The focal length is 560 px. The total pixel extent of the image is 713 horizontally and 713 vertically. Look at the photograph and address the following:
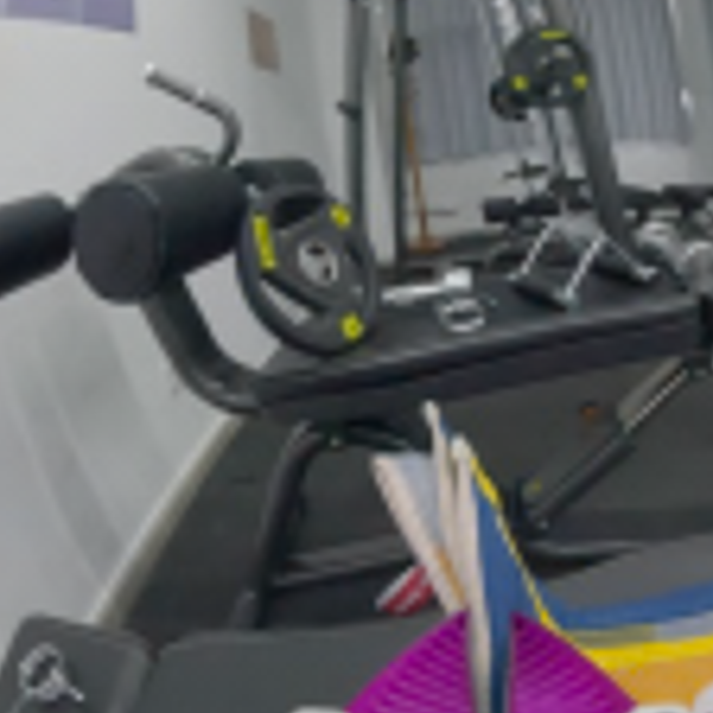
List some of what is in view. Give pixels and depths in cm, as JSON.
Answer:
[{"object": "weight machine", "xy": [550, 66], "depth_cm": 170.4}, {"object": "towel", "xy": [709, 665], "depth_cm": 25.1}, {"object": "exercise machine", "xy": [175, 245], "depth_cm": 58.8}]

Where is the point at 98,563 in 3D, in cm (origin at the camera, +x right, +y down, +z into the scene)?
(-67.3, 48.0, 121.1)

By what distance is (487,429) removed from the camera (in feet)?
5.477

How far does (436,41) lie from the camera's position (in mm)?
3932

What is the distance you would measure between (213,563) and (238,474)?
0.433 m

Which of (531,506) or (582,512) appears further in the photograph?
(582,512)

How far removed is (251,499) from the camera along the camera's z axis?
5.281ft

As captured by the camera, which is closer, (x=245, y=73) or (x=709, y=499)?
(x=709, y=499)

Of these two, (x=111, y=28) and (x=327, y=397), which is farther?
(x=111, y=28)

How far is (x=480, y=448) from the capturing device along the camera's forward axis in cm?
158.2

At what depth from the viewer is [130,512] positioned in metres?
1.396

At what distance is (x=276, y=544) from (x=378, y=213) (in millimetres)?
3407

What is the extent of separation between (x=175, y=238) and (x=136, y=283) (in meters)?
0.063

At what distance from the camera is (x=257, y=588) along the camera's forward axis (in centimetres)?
109.8

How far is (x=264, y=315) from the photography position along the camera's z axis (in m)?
0.728

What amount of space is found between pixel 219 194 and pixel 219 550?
103.0 centimetres

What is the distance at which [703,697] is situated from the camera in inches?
9.16

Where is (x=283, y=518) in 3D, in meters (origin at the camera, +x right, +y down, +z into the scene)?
(-0.150, 0.305, 1.041)
